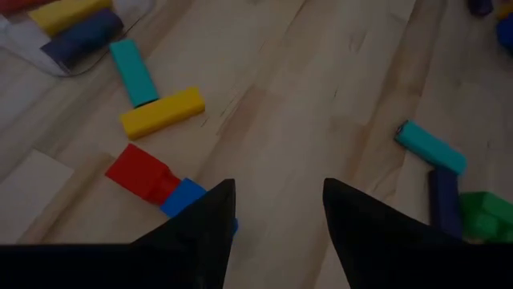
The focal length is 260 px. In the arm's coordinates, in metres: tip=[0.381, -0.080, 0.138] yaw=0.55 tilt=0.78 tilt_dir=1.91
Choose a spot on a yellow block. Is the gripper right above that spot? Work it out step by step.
Yellow block: at (162, 111)
Going straight down, the gripper lands at: (239, 227)
Gap right in the picture ≈ -0.078 m
Gap up in the picture ≈ 0.101 m
Picture right, in the arm's axes = (cos(yaw), sin(yaw)) = (cos(0.55), sin(0.55)) = (0.853, 0.523)
Picture up, in the arm's axes = (-sin(yaw), cos(yaw)) = (-0.523, 0.853)
Move = gap right · picture right + gap up · picture up = -0.078 · (0.853, 0.523) + 0.101 · (-0.523, 0.853) = (-0.119, 0.045) m
Goal = tip + move = (0.381, -0.080) + (-0.119, 0.045) = (0.262, -0.035) m
Length of the move = √((-0.119)² + 0.045²) = 0.127 m
Lined up (within 0.02 m)? 0.127 ≥ 0.02, so no
